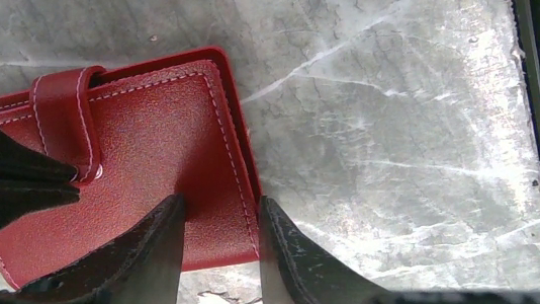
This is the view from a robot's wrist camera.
how far is the red cover located at (147, 129) away from the gripper tips
I need it in millimetres. A rough figure will do.
=> 36 mm
